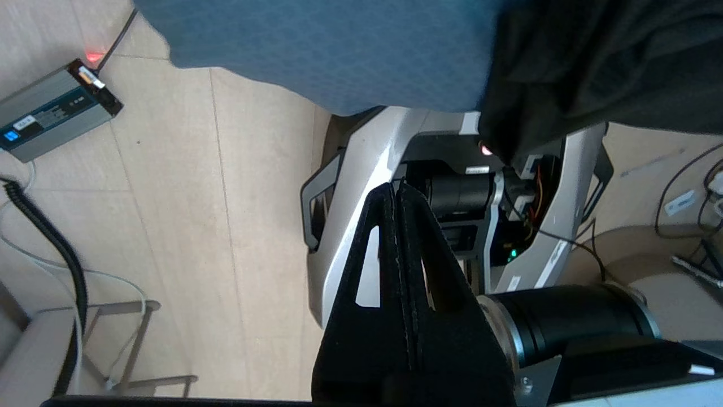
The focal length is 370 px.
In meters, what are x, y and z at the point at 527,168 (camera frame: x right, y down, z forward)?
(0.331, -0.079, 0.729)

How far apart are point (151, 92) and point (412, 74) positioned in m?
0.686

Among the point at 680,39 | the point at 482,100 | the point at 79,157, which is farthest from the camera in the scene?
the point at 79,157

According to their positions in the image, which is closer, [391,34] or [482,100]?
[391,34]

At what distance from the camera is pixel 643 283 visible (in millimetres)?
1200

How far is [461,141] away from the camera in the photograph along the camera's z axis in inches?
22.20

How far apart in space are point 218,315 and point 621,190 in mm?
1268

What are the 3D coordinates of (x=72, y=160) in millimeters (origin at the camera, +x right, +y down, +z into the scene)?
(-602, -97, 757)

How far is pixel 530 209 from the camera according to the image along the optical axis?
2.458ft

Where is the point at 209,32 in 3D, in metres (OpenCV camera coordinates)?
(-0.065, -0.076, 0.158)

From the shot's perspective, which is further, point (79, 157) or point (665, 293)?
point (665, 293)

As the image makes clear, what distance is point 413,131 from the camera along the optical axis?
53.7 cm

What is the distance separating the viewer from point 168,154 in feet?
2.545

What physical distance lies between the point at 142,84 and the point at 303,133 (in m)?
0.312

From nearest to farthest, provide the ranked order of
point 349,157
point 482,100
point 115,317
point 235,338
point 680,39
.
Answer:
point 680,39 → point 482,100 → point 349,157 → point 115,317 → point 235,338

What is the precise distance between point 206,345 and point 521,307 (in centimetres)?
114.7

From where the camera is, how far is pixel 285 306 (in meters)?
1.161

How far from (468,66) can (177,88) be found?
678 millimetres

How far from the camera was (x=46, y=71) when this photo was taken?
25.38 inches

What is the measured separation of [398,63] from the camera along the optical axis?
0.164 meters

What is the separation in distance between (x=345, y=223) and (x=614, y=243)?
1059mm

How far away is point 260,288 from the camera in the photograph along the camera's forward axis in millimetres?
1089
